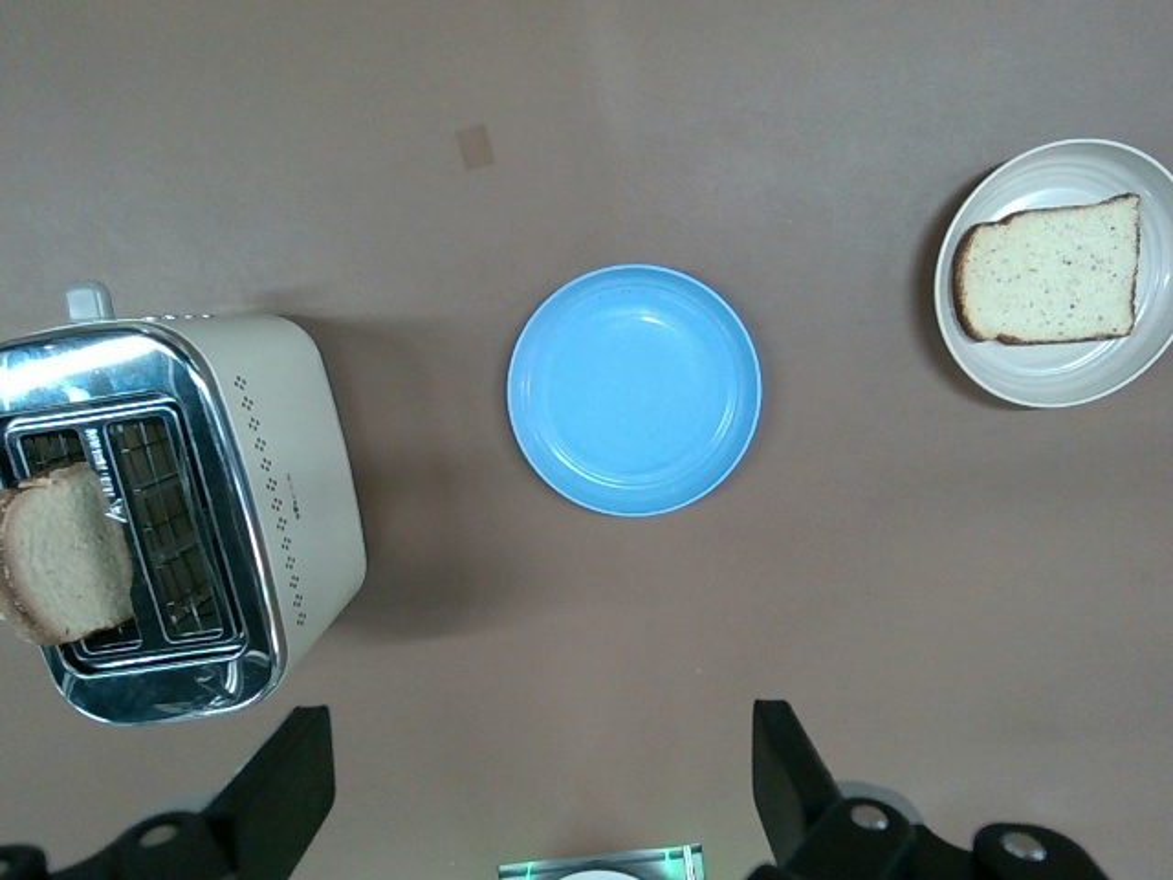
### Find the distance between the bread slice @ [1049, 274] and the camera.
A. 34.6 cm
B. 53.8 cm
B

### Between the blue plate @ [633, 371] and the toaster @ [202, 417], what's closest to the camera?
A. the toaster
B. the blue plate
A

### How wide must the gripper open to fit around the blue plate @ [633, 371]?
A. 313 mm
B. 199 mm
B

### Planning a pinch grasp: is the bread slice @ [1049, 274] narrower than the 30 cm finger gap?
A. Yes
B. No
A

